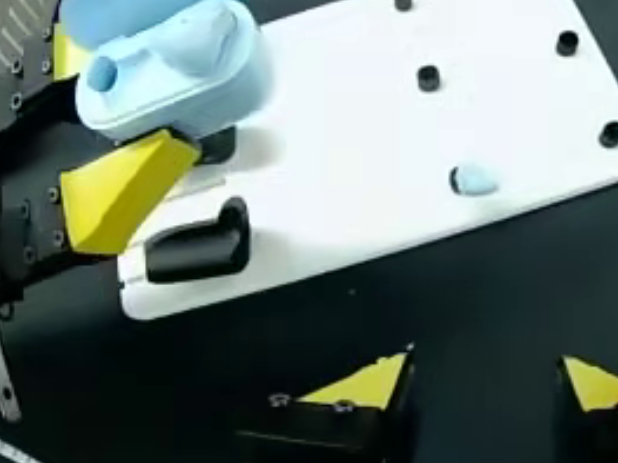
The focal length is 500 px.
Find how much deeper the white board located at (360, 137) is than the earbud case located at (175, 66) in this image. Report lengths in cm. Leave out the unit.
14.7
Looking at this photo, is the spot at (327, 99) farther from the camera than the spot at (433, 424)? Answer yes or no.
Yes
Which is the more distant of the spot at (313, 118) and the spot at (428, 299)?
spot at (313, 118)
What's the camera depth reading for the black pegs located at (424, 78) (cm)? Leave out the unit.
24.7
distance the earbud case located at (175, 66) and the black pegs located at (424, 78)
Report lengths in cm. Leave out the unit.
17.4
Depth to the spot at (558, 10), please. Report lengths in cm. Leave out the unit.
24.0
